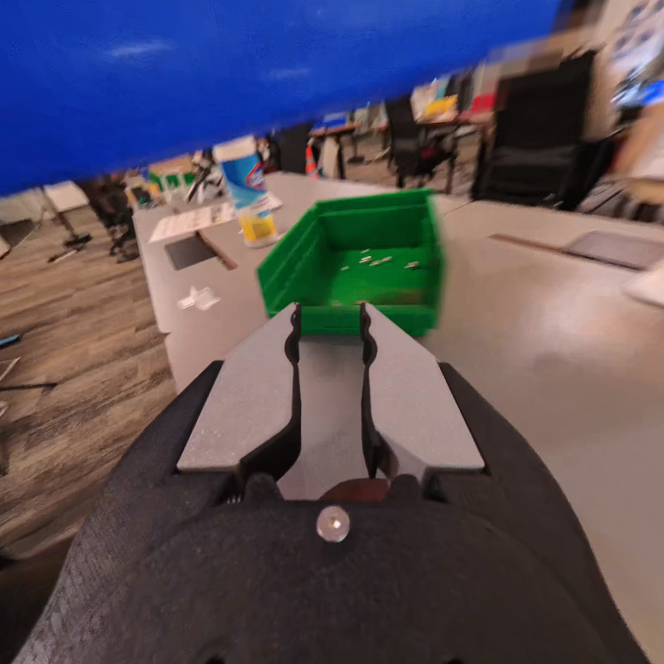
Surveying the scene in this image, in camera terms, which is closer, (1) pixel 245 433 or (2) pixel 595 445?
(1) pixel 245 433

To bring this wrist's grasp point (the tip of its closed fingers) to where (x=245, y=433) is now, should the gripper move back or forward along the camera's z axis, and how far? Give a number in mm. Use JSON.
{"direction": "back", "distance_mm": 83}

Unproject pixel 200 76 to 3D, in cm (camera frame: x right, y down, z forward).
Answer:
(-4.9, -9.5, 10.3)

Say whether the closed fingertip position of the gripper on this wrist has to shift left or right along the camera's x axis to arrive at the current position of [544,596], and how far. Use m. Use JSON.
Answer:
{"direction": "right", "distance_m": 0.032}

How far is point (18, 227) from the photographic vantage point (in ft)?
16.360

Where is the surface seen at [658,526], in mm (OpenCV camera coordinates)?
(207, 123, 176)

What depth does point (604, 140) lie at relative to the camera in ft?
4.779

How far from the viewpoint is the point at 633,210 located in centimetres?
189.7

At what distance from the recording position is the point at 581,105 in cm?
133.0

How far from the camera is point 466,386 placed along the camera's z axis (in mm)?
84

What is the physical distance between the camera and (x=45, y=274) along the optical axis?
327.7cm

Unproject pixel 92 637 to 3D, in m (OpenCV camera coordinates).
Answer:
(-0.033, 0.042, 0.038)

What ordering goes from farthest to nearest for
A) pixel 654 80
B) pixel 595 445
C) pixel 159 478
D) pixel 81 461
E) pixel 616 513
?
pixel 654 80, pixel 81 461, pixel 595 445, pixel 616 513, pixel 159 478

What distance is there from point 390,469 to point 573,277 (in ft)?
1.551

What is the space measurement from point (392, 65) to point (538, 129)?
6.661ft

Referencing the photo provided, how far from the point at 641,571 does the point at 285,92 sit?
1.026 ft

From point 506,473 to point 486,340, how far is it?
0.299m

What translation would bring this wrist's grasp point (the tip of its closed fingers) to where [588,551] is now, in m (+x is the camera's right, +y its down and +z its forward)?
(0.046, 0.054, -0.103)

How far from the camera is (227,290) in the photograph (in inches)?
20.85

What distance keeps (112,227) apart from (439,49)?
444.1 centimetres

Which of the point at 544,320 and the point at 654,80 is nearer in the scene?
the point at 544,320

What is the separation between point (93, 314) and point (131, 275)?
71.7 cm

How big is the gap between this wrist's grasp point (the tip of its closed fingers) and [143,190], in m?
2.189

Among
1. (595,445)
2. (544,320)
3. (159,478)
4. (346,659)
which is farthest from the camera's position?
(544,320)

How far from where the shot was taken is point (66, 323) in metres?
2.237

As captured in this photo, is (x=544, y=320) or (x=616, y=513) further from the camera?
(x=544, y=320)

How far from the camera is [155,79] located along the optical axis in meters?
0.101
